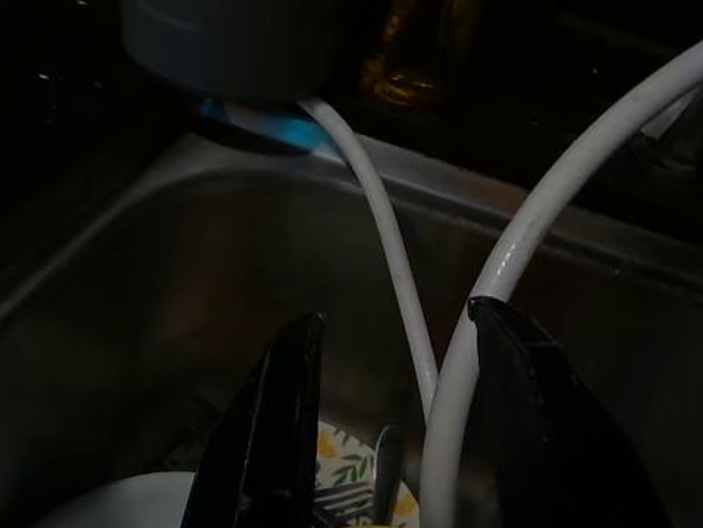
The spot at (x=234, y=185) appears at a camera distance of 26.4 cm.
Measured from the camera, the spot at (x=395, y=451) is 33.2 cm away.
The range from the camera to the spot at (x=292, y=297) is 29.2 cm.
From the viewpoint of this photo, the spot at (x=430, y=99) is 29.5 cm away.
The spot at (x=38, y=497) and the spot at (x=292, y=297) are 13.6 cm apart.
